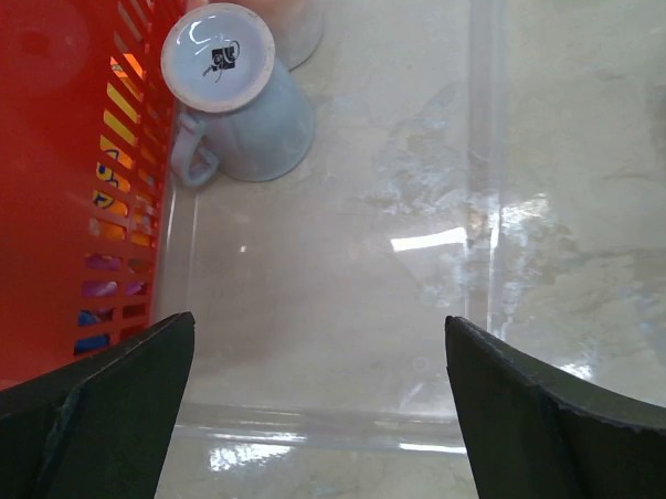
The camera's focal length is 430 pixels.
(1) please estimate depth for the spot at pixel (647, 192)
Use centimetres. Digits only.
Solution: 31.7
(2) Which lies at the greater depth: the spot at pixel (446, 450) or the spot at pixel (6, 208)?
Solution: spot at pixel (446, 450)
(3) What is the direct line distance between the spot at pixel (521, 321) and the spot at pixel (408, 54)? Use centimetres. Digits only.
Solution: 22.4
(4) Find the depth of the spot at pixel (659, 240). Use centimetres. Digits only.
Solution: 31.1
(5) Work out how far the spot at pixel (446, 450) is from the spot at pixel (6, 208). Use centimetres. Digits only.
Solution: 29.1
